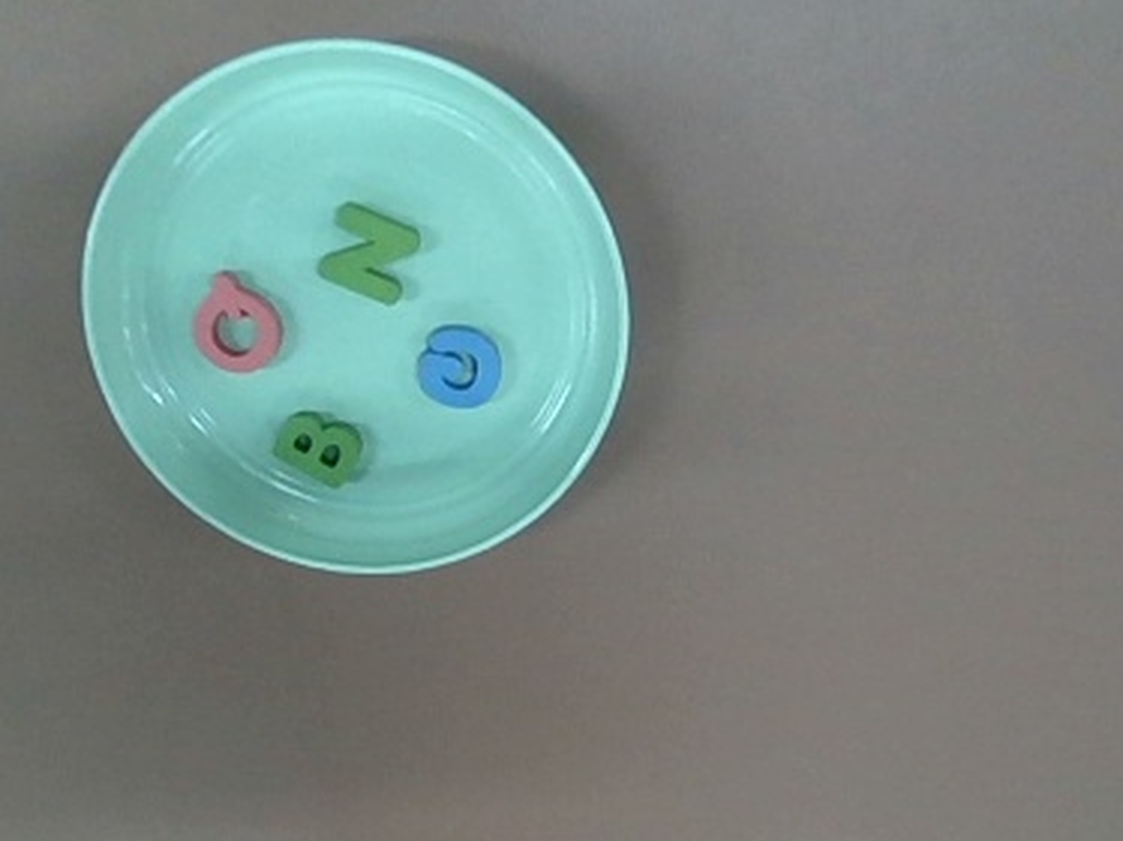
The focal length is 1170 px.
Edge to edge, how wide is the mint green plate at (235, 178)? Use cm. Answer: 19.7 cm
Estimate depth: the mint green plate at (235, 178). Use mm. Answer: 425 mm
